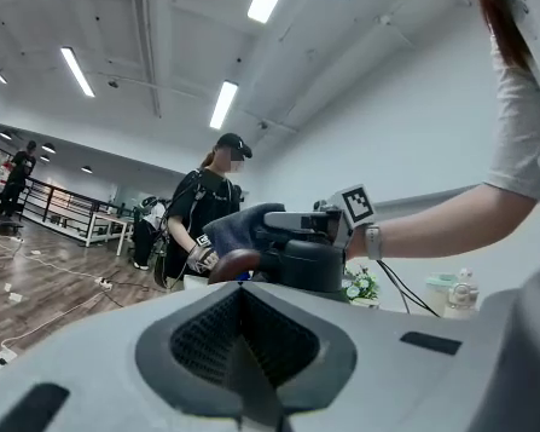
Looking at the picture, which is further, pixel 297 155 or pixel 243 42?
pixel 297 155

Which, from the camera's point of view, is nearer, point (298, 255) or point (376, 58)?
point (298, 255)

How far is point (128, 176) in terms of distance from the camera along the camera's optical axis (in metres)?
4.18

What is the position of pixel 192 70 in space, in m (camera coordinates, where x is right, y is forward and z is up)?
(-1.323, 2.472, 2.621)

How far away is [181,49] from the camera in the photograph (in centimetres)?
199.4

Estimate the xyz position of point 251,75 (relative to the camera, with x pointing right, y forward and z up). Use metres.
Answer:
(-0.220, 2.400, 2.231)

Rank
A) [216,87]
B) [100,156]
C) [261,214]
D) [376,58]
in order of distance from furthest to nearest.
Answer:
[100,156]
[216,87]
[376,58]
[261,214]

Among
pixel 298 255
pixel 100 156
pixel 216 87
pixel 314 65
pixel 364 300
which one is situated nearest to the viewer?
pixel 298 255

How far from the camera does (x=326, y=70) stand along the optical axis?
7.210 ft

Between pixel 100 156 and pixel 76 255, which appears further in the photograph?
pixel 100 156

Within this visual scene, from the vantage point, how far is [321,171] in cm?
268.9

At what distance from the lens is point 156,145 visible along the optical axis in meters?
4.04

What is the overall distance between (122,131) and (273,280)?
5597 millimetres

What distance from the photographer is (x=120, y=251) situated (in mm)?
3160

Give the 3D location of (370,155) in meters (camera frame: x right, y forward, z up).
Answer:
(1.196, 1.985, 0.675)

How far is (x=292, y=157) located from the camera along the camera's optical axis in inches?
136.79

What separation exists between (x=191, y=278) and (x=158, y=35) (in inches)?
133.59

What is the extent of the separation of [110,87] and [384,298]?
6.08m

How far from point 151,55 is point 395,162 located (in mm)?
3885

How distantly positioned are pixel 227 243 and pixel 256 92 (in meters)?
3.51

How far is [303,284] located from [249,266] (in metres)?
0.06

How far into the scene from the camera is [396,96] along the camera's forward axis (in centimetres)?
167.4

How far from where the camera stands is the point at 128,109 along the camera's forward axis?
3443 millimetres
